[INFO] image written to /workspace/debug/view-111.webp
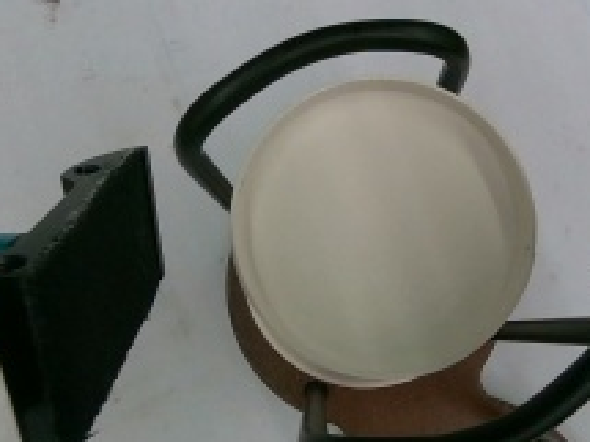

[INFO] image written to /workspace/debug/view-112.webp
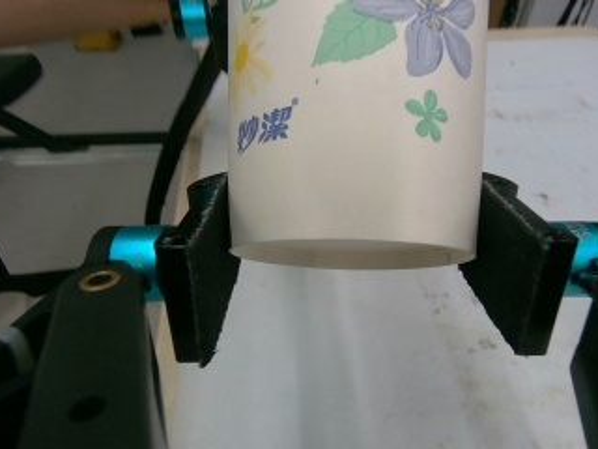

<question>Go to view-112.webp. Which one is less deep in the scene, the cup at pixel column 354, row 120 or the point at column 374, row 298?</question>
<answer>The cup at pixel column 354, row 120</answer>
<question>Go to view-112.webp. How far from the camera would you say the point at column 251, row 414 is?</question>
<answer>About 7.6 inches</answer>
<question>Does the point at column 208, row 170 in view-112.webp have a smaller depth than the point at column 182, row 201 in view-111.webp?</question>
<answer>No</answer>
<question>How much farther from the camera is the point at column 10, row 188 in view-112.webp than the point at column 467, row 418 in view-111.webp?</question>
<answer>47.6 inches</answer>
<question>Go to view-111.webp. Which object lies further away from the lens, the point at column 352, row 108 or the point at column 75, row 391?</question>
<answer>The point at column 352, row 108</answer>
